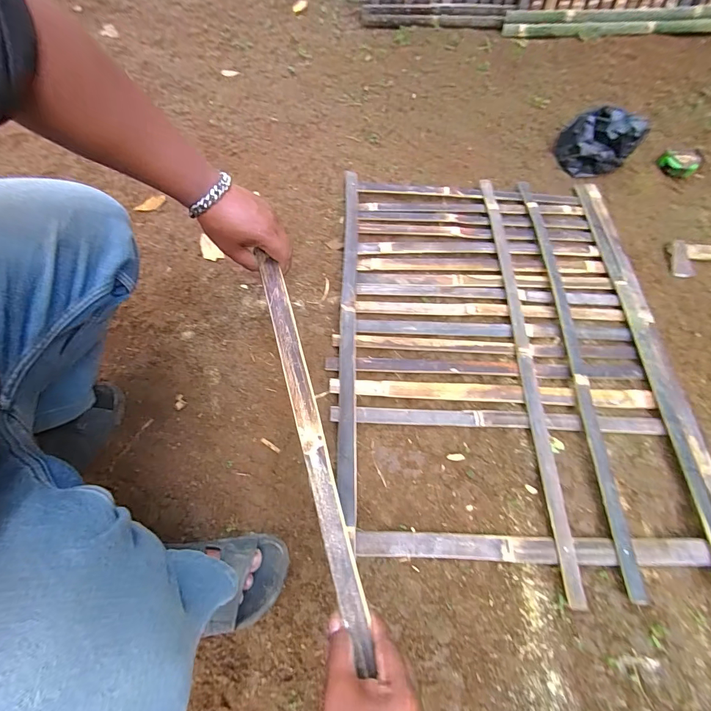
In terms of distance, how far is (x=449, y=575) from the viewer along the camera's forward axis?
21.22 inches

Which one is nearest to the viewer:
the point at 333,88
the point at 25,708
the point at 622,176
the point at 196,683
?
the point at 25,708

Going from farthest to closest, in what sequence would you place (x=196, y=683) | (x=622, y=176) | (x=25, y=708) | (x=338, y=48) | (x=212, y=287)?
(x=338, y=48)
(x=622, y=176)
(x=212, y=287)
(x=196, y=683)
(x=25, y=708)

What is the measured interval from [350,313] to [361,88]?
2.770ft

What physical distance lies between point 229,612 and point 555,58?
1.758 meters

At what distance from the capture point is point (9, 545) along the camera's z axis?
179 millimetres

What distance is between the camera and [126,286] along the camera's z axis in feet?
1.671

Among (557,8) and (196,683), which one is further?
(557,8)

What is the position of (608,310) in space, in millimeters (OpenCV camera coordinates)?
(548, -97, 743)

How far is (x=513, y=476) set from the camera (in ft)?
1.984

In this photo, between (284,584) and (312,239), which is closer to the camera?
(284,584)

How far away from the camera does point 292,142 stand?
978mm

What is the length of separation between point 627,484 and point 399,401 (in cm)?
42.3

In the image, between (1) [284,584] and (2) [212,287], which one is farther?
(2) [212,287]

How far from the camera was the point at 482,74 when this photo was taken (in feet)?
3.695

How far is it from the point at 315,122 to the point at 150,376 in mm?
856

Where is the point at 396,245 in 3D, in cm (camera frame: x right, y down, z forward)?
(9.6, -25.9, 81.0)

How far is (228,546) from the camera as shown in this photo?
0.507 metres

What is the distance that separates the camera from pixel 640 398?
0.657 m

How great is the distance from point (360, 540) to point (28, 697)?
1.538ft

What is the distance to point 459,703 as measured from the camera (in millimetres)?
473

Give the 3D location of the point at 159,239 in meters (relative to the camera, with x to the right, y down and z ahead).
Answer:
(-0.468, -0.277, 0.821)

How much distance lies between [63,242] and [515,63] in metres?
1.436
